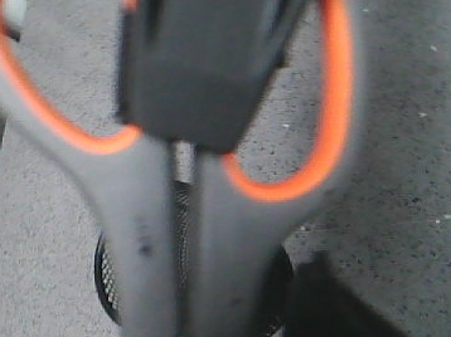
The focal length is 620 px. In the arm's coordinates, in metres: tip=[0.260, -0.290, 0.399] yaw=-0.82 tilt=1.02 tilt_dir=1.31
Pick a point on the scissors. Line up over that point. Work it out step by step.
Scissors: pixel (155, 229)
Where the gripper would land: (134, 304)
Offset right in the picture: about 0.015 m
Offset up in the picture: about 0.008 m
Picture right, in the arm's axes = (cos(yaw), sin(yaw)) = (cos(-0.82), sin(-0.82)) = (0.682, -0.731)
Picture up, in the arm's axes = (-sin(yaw), cos(yaw)) = (0.731, 0.682)
Move = offset right * picture right + offset up * picture up = 0.015 * (0.682, -0.731) + 0.008 * (0.731, 0.682) = (0.016, -0.006) m
Goal = tip + move = (0.260, -0.290) + (0.016, -0.006) = (0.276, -0.296) m
Distance to move = sqrt(0.016^2 + (-0.006)^2) = 0.017 m
Already lined up (within 0.02 m)? 0.017 < 0.02, so yes
